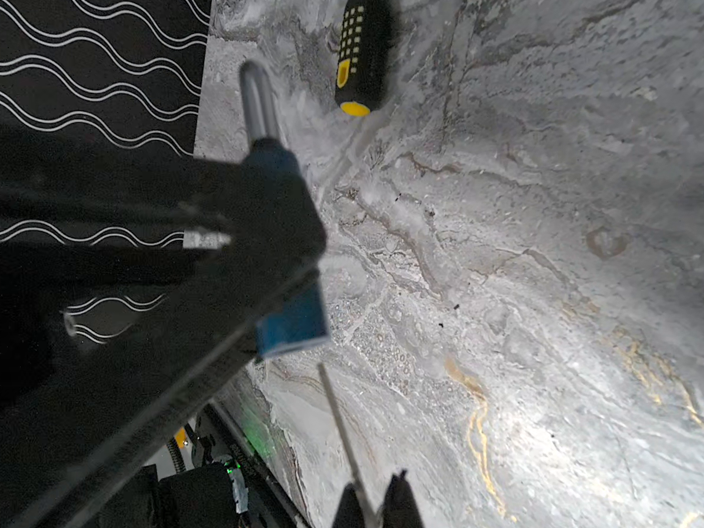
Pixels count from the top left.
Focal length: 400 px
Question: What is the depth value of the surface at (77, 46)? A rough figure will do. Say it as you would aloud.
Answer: Forty-six centimetres.

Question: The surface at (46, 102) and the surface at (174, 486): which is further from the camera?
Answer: The surface at (46, 102).

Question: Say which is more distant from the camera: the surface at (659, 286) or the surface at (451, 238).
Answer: The surface at (451, 238).

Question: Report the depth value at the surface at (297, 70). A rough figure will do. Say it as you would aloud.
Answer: Thirty-three centimetres.

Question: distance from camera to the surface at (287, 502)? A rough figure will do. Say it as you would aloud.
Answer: Thirty-two centimetres.

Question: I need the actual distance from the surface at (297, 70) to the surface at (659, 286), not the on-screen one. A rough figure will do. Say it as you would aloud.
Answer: Twenty-nine centimetres.

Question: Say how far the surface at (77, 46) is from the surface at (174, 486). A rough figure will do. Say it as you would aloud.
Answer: Forty-four centimetres.

